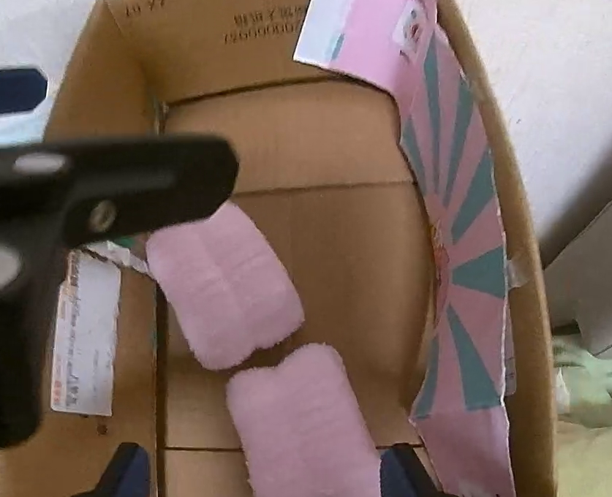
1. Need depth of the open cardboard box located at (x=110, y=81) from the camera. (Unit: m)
Approx. 0.223 metres
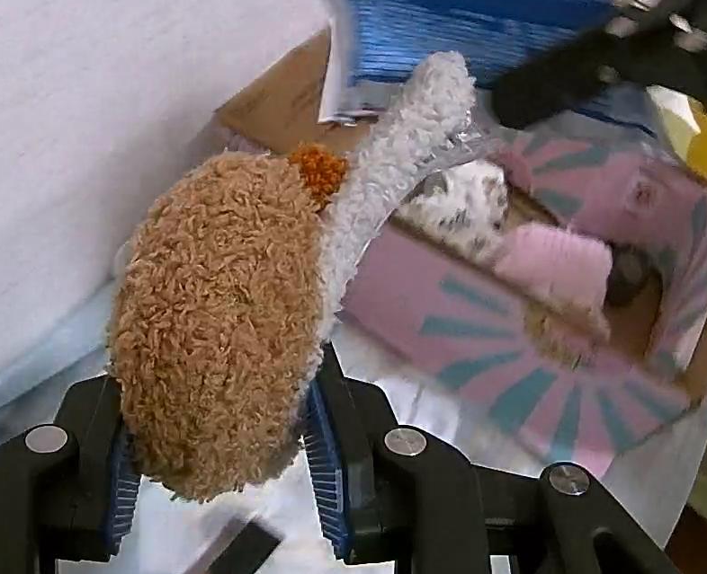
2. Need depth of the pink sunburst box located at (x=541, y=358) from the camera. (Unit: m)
Approx. 0.286 metres
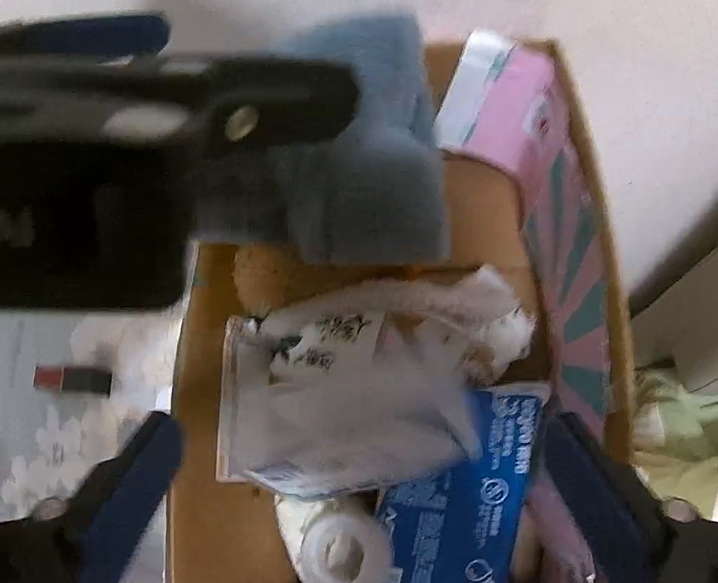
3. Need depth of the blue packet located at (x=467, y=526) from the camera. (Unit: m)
Approx. 0.161 metres
